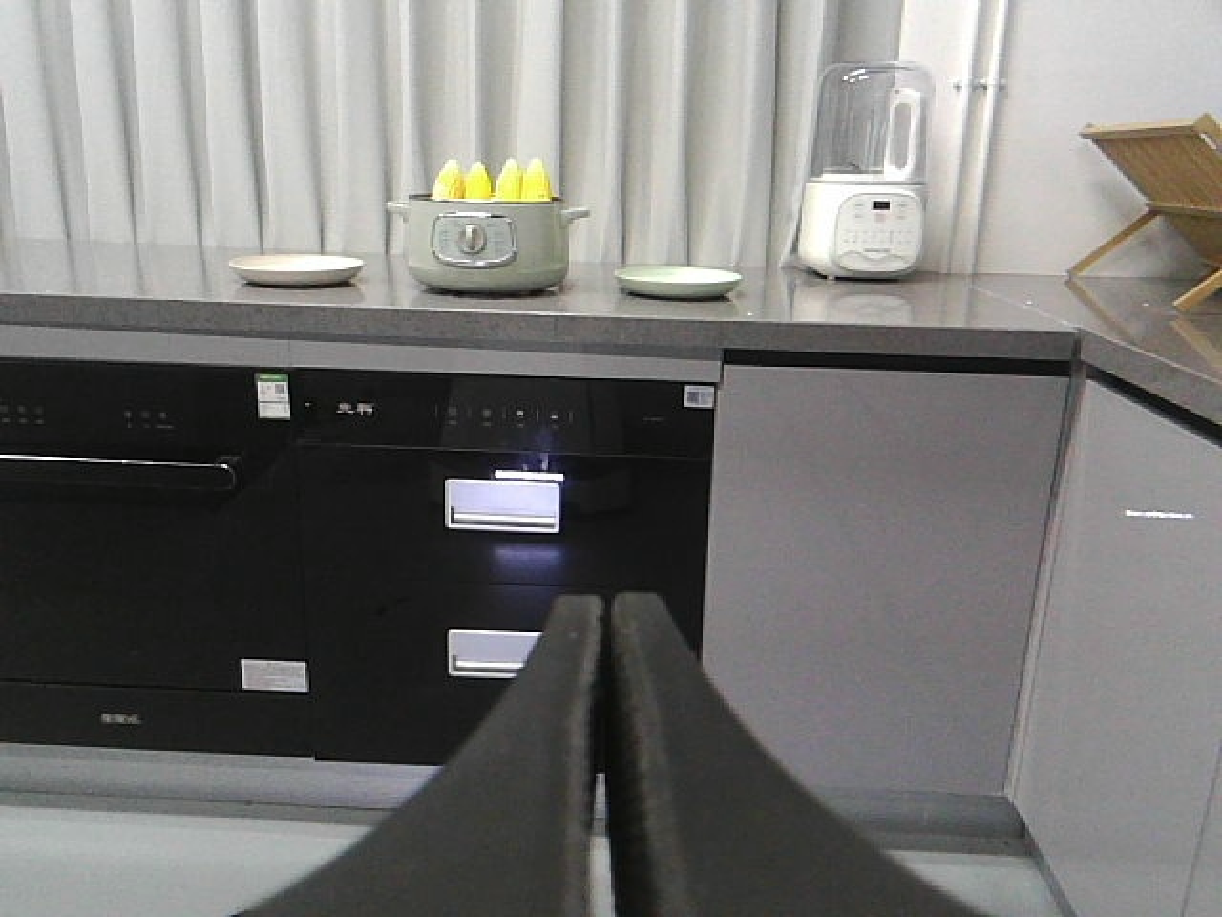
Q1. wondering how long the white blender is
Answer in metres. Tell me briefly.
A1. close to 0.35 m

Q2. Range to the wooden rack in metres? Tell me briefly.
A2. Depth: 1.51 m.

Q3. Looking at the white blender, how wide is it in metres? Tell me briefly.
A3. roughly 0.21 m

